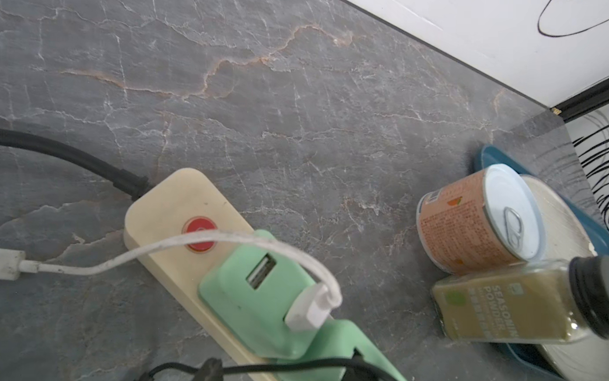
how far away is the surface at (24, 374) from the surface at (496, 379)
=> roughly 0.324 m
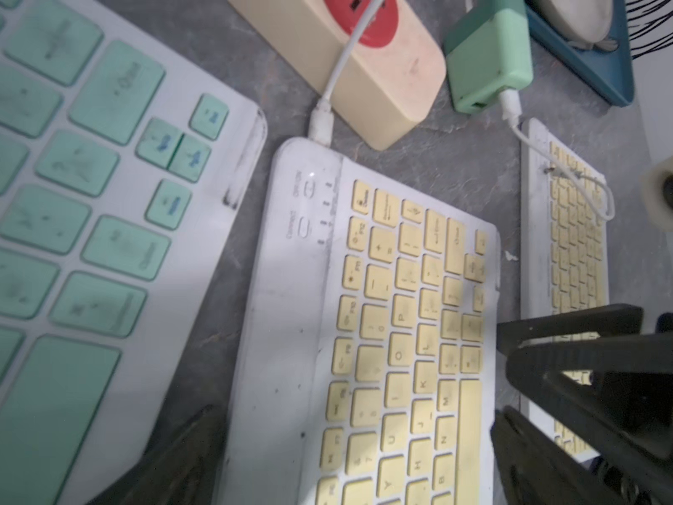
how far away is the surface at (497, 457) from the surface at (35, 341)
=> roughly 0.137 m
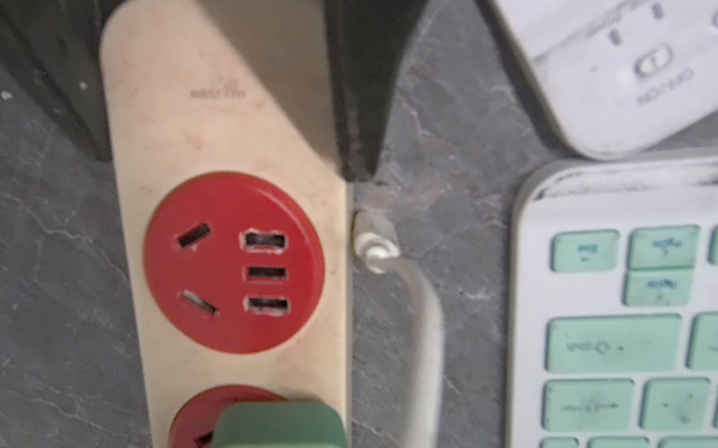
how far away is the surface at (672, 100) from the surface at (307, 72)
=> roughly 0.075 m
